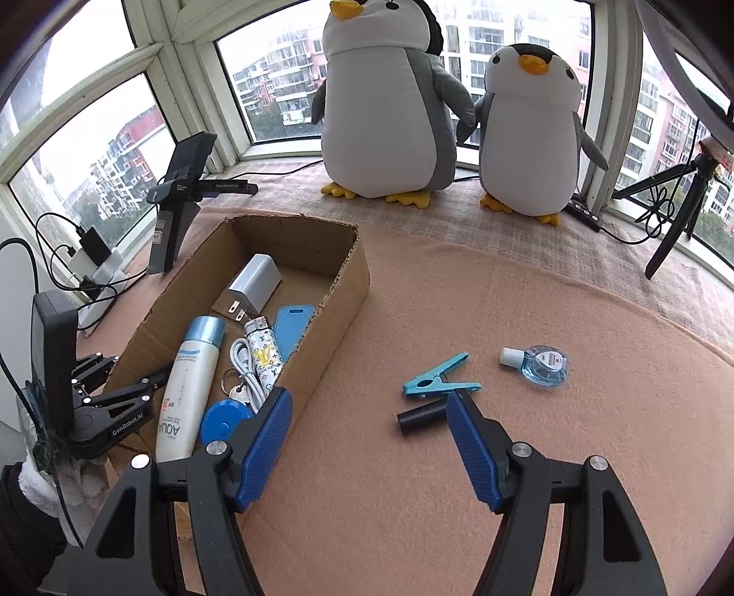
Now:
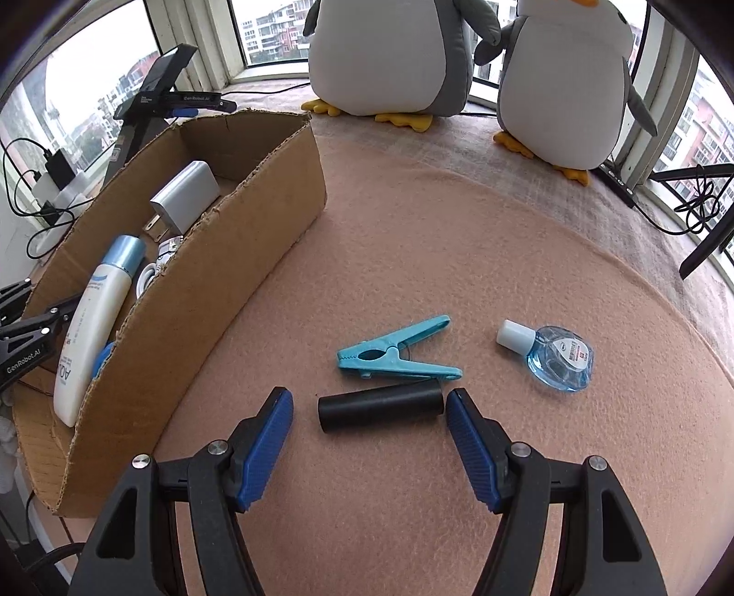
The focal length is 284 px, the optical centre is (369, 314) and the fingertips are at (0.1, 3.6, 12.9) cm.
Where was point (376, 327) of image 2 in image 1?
[423, 366]
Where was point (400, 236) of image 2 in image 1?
[427, 302]
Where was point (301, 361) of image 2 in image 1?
[378, 396]
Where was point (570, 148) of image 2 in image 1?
[540, 200]
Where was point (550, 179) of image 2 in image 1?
[528, 229]
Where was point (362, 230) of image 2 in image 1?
[400, 301]
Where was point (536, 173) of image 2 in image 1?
[516, 227]
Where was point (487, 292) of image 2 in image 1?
[490, 331]
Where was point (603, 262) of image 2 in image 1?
[573, 289]
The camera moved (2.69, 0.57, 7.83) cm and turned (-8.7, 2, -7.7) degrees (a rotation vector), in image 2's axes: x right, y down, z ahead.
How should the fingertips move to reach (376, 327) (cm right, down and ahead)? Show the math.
In image 1: (423, 366)
Lens distortion: small
With the camera's turn undone = (423, 366) rotated by (8.7, -2, 7.7) degrees = (408, 328)
Shift in x = 408 - 376 = 32 px
Pixels from centre = 408 - 369 = 39 px
Depth = (focal length · move right - pixels from centre · move ahead) / shift = (284 · 2.69 - 39 · 7.83) / 32 = (763.96 - 305.37) / 32 = 458.59 / 32 = 14.3 cm
Right of the camera = (x - centre x) · depth / focal length = (376 - 369) · 14.3 / 284 = 0.4 cm
Down from the camera = (y - centre y) · depth / focal length = (327 - 314) · 14.3 / 284 = 0.7 cm
From the fingertips = (right, down, depth) - fingertips = (0.4, 0.7, 14.3) - (0.1, 3.6, 12.9) = (0.3, -2.9, 1.4) cm
Between the fingers? no
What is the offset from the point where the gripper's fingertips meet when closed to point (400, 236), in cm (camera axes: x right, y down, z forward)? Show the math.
In image 1: (427, 302)
Lens distortion: small
With the camera's turn undone = (427, 302) rotated by (8.7, -2, 7.7) degrees = (422, 266)
Shift in y = 266 - 236 = 30 px
Pixels from centre = 266 - 314 = -48 px
Depth = (focal length · move down - pixels from centre · move ahead) / shift = (284 · 0.57 - (-48) · 7.83) / 30 = (161.88 - (-375.84)) / 30 = 537.72 / 30 = 17.9 cm
Right of the camera ≈ 2.0 cm
Down from the camera ≈ -5.1 cm
From the fingertips = (right, down, depth) - fingertips = (2.0, -5.1, 17.9) - (0.1, 3.6, 12.9) = (1.9, -8.7, 5.0) cm
Between the fingers? no
